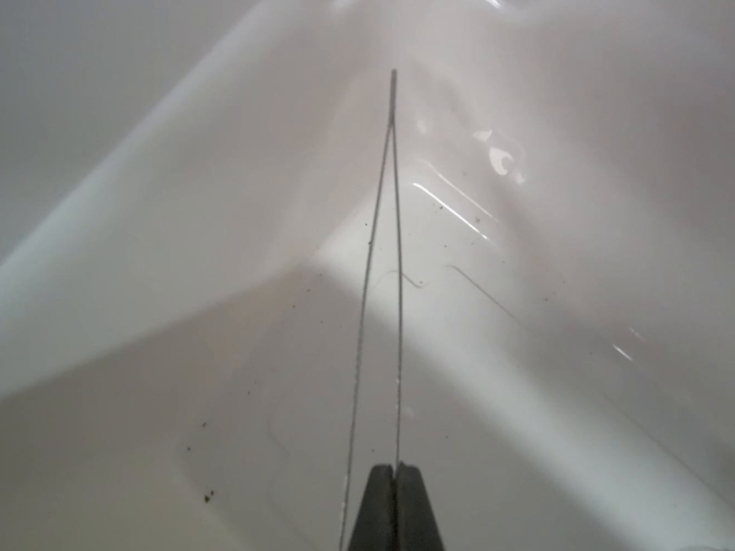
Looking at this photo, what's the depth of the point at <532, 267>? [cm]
18.5
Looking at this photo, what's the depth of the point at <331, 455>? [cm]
17.9
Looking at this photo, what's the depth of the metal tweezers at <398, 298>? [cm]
18.8
